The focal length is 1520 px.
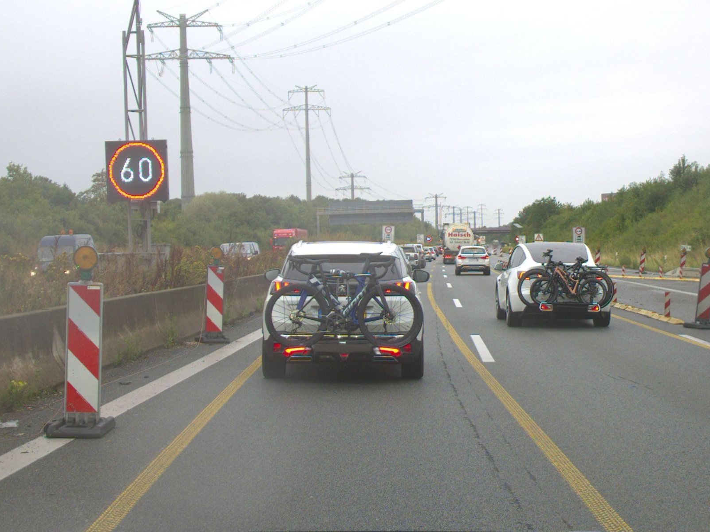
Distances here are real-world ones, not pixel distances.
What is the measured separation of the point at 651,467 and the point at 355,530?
3.04 m

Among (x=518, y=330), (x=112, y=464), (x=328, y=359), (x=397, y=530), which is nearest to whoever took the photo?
(x=397, y=530)

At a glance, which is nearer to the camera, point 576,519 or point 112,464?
point 576,519

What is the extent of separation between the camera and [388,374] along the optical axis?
15574 mm

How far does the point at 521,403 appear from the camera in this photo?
14.7 meters

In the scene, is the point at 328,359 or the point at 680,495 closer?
the point at 680,495

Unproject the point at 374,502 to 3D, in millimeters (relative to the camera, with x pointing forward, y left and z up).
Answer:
(9090, -118, -1408)

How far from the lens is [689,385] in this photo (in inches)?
659

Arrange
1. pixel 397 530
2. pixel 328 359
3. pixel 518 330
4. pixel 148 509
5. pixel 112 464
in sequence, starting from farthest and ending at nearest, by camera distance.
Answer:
pixel 518 330 > pixel 328 359 > pixel 112 464 > pixel 148 509 > pixel 397 530

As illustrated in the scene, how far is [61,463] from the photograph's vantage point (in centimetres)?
1052

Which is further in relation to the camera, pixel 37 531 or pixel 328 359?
pixel 328 359

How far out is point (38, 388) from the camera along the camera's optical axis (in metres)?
14.2

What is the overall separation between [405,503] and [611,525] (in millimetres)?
1267

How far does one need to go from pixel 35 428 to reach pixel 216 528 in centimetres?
440

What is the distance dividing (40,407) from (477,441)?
4452mm

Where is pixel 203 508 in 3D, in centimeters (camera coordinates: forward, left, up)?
(881, 88, -139)

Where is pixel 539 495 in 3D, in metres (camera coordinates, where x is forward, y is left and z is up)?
(9.41, -1.15, -1.42)

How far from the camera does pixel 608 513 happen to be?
28.5ft

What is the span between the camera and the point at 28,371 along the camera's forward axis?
47.9 feet

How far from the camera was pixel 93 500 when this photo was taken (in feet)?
29.6

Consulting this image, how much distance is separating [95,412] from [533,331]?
1568 cm

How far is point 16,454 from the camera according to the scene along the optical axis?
1095 cm

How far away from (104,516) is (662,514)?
3166 millimetres
